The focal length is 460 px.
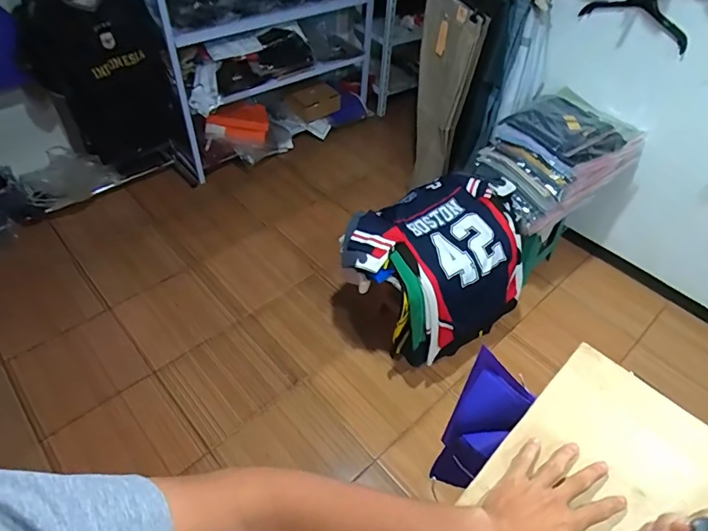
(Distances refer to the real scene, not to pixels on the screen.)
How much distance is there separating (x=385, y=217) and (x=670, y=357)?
1.327m

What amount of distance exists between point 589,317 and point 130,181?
88.05 inches

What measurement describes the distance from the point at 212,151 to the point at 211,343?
106.3cm

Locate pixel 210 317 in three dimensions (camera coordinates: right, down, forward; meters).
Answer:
(-0.570, 0.208, 1.821)

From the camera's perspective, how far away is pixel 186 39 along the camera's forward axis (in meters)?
1.974

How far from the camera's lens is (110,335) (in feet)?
5.734

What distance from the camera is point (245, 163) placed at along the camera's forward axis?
2465 mm

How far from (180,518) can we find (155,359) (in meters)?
1.501

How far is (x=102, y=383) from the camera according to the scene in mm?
1677

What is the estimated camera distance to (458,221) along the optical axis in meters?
1.580

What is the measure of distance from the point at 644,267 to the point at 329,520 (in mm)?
2076

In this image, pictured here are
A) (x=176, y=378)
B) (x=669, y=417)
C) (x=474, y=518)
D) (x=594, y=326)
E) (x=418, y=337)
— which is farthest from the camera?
(x=594, y=326)

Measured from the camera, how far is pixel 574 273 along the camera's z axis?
2115 mm

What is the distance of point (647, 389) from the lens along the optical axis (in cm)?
62.6

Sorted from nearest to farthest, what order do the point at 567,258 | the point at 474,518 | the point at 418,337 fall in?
1. the point at 474,518
2. the point at 418,337
3. the point at 567,258

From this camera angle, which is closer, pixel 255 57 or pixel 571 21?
pixel 571 21

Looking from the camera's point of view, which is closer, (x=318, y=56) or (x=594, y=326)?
(x=594, y=326)

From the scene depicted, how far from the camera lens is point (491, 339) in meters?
1.840

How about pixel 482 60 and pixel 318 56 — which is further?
pixel 318 56

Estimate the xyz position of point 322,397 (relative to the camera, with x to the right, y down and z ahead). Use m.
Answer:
(-0.115, 0.484, 1.674)

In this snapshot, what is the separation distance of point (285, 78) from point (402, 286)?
155.3 centimetres

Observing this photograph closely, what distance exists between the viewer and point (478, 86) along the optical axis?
74.38 inches

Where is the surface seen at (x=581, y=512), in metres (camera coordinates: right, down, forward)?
(0.242, 0.263, 0.482)
